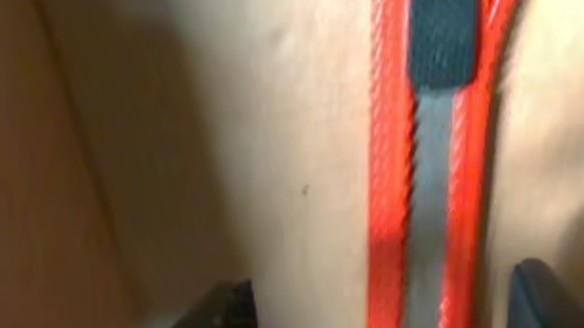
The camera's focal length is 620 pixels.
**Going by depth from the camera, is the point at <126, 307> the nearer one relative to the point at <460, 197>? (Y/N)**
N

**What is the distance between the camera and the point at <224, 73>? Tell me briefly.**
13.8cm.

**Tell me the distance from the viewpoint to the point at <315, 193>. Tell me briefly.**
The depth is 14.3cm.

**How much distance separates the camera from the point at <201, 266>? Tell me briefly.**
Its depth is about 15.3cm.

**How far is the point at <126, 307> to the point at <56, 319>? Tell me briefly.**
Roughly 2.5cm in a straight line.

